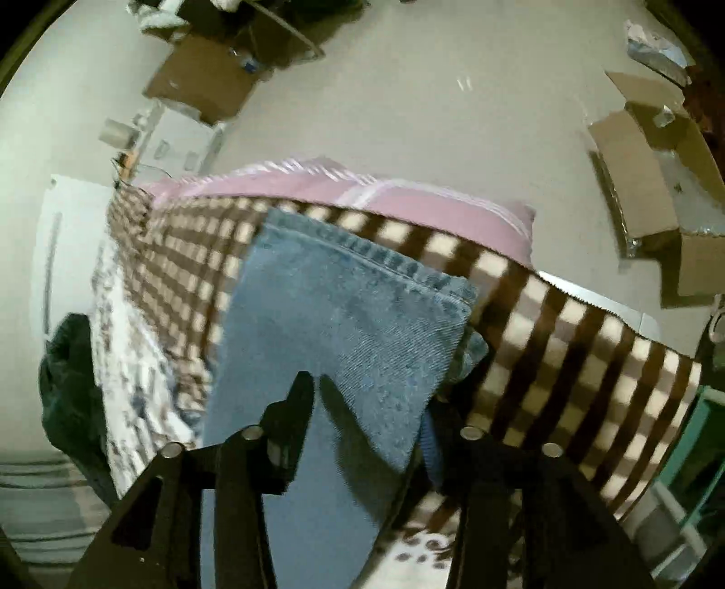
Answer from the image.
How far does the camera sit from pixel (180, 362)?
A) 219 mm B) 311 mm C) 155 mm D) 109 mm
B
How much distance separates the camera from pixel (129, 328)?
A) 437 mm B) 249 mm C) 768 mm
A
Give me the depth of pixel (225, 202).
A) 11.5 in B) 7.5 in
A
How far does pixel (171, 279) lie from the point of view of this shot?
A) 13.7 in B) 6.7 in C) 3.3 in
A
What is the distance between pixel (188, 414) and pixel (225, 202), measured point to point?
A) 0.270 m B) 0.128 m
A
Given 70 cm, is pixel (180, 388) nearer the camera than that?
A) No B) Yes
B
